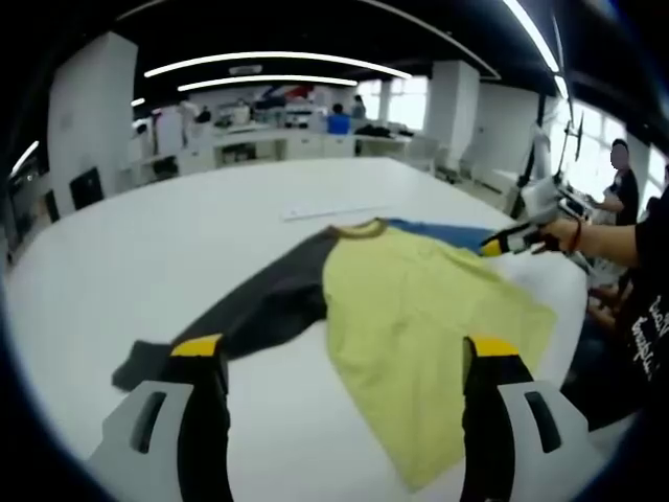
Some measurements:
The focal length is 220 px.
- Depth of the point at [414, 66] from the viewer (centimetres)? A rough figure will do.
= 402
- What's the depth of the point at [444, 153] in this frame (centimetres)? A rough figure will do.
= 346
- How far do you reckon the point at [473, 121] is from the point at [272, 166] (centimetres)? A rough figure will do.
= 454
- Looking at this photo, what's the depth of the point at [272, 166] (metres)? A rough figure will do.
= 0.87
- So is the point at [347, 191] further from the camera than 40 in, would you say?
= no
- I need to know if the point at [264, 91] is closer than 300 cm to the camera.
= no
